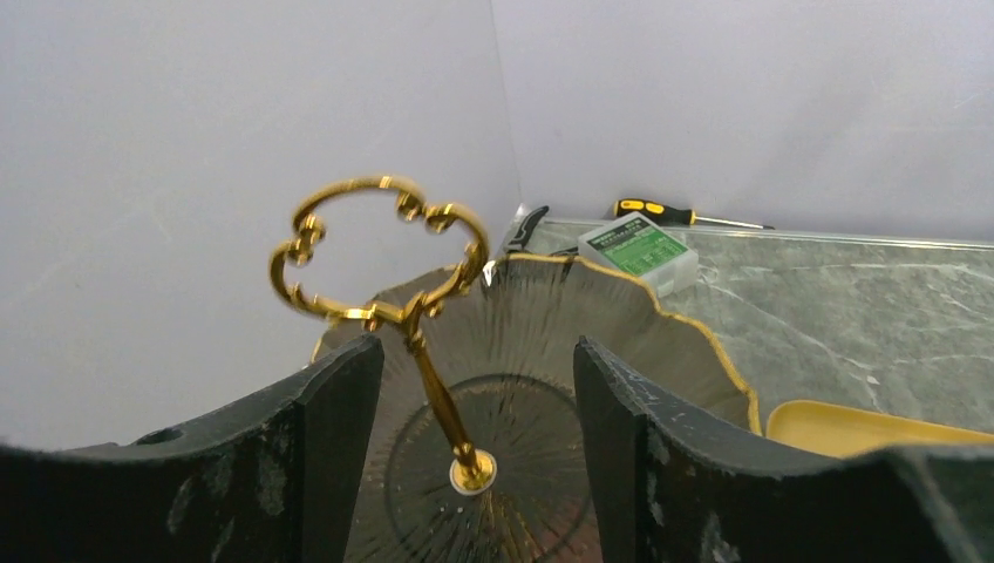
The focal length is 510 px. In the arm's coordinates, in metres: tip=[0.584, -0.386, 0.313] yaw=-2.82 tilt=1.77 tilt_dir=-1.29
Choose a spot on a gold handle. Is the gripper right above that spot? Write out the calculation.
Gold handle: at (474, 468)
Spot straight below the gripper: (506, 443)
Gap right in the image ≈ -0.012 m
Gap up in the image ≈ -0.010 m
Image right, in the arm's axes = (cos(yaw), sin(yaw)) = (cos(-2.82), sin(-2.82)) = (-0.949, -0.316)
Image up, in the arm's axes = (-sin(yaw), cos(yaw)) = (0.316, -0.949)
Move = gap right × image right + gap up × image up = -0.012 × (-0.949, -0.316) + (-0.010) × (0.316, -0.949) = (0.008, 0.013) m
Target = tip + move = (0.584, -0.386) + (0.008, 0.013) = (0.592, -0.373) m
Distance to move = √(0.008² + 0.013²) = 0.015 m
Lined up (within 0.02 m)? 0.015 < 0.02, so yes
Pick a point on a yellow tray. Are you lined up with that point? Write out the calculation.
Yellow tray: at (826, 428)
Spot straight below the gripper: (506, 443)
Gap right in the image ≈ 0.222 m
Gap up in the image ≈ 0.138 m
Image right, in the arm's axes = (cos(yaw), sin(yaw)) = (cos(-2.82), sin(-2.82)) = (-0.949, -0.316)
Image up, in the arm's axes = (-sin(yaw), cos(yaw)) = (0.316, -0.949)
Move = gap right × image right + gap up × image up = 0.222 × (-0.949, -0.316) + 0.138 × (0.316, -0.949) = (-0.167, -0.201) m
Target = tip + move = (0.584, -0.386) + (-0.167, -0.201) = (0.417, -0.587) m
Distance to move = √((-0.167)² + (-0.201)²) = 0.261 m
Lined up (within 0.02 m)? 0.261 ≥ 0.02, so no
